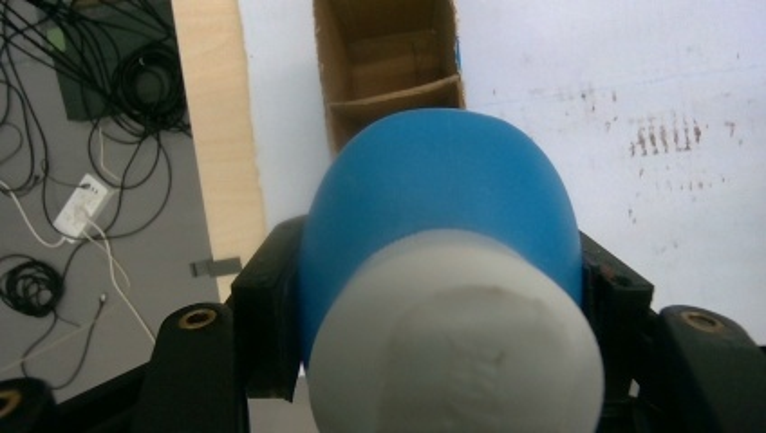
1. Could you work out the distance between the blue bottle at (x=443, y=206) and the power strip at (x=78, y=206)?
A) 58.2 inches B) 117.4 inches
A
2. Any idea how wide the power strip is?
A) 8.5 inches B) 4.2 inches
B
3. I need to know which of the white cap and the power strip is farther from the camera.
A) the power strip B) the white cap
A
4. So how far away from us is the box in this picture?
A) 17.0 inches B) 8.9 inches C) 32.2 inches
A
